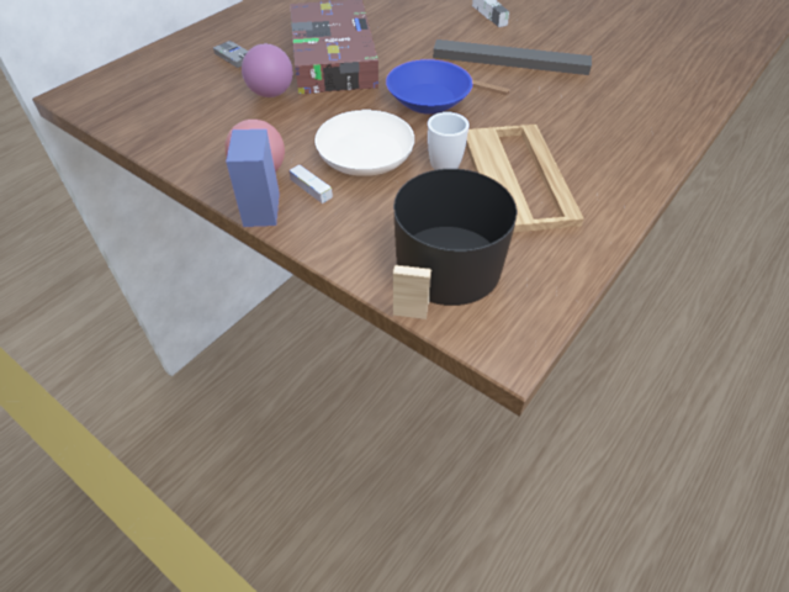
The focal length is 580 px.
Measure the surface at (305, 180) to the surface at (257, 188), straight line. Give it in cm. 8.1
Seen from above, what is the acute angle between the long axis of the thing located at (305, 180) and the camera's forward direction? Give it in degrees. 44
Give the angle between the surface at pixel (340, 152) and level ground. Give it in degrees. 0
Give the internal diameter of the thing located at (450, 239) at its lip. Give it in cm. 11.2
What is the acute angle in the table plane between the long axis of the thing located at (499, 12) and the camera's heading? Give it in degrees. 25
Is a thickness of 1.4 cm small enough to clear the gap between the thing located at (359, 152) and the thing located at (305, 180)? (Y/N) Y.
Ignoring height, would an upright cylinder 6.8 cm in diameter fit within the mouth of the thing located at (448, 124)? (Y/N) N.
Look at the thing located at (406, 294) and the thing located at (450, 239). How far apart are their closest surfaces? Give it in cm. 1.0
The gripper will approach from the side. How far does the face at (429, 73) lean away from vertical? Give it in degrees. 42
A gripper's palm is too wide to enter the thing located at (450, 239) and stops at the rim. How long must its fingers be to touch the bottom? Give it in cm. 7.4
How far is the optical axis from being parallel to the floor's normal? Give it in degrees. 40
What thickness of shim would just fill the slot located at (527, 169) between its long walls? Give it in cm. 3.6
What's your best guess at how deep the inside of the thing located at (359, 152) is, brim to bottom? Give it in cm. 2.1
